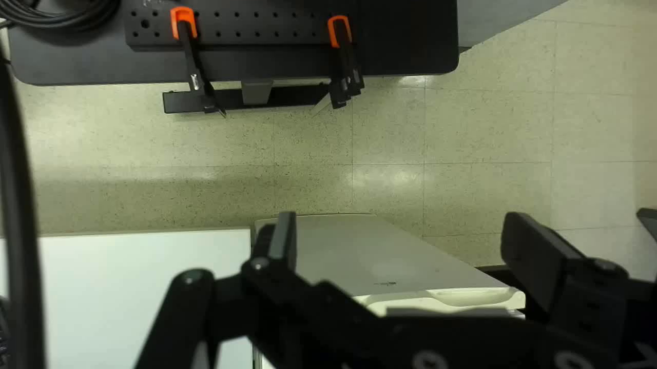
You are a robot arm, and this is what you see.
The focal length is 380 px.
Looking through the camera, pixel 118,141 is about 1.43 metres away.
The estimated distance from pixel 486,148 to pixel 382,283 is 1.25 metres.
The z-distance from the camera to pixel 486,148 is 1.71 metres.
Looking at pixel 265,25 and pixel 535,161, what sits nearer the lens is pixel 265,25.
Between pixel 382,283 and pixel 395,34, the one that comes first in depth is pixel 395,34.
The scene depth at pixel 423,177 is 1.67 metres.
distance from pixel 265,25 to pixel 535,161 is roughly 1.63 metres
